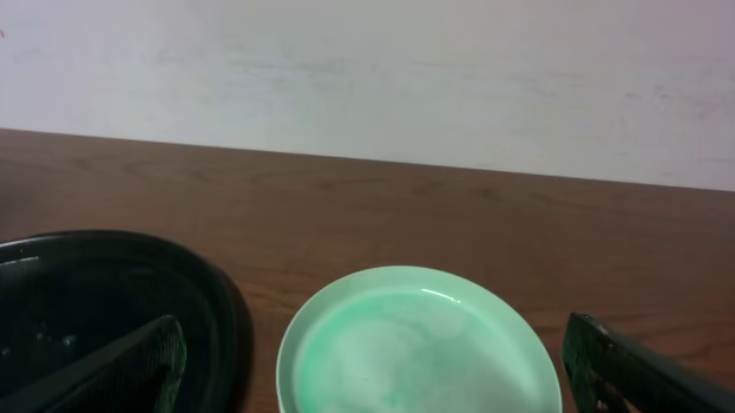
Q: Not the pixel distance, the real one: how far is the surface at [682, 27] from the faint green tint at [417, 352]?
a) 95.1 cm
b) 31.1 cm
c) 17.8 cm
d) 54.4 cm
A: d
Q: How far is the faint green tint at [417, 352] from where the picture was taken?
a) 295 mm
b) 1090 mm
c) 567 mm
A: a
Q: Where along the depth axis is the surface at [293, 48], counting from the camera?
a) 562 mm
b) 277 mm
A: a
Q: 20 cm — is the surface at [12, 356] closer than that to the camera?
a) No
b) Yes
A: a
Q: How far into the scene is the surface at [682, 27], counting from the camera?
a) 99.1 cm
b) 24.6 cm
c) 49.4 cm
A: c
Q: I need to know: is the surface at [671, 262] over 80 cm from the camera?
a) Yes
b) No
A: b
